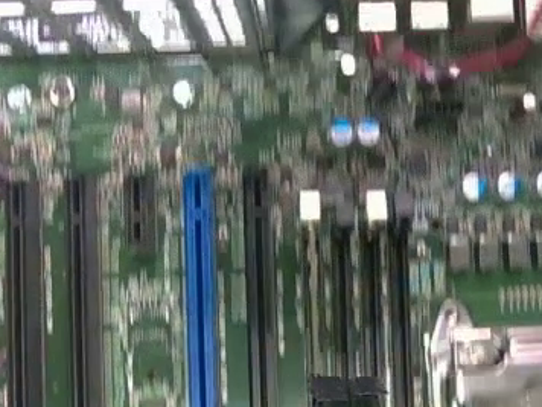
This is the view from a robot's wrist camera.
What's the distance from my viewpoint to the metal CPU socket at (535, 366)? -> 7.9 in
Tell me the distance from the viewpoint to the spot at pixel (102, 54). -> 8.5 in
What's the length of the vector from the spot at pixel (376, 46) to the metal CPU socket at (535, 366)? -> 5.0 in
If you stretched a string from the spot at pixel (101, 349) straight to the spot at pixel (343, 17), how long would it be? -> 5.7 in
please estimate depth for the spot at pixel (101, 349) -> 8.5 in
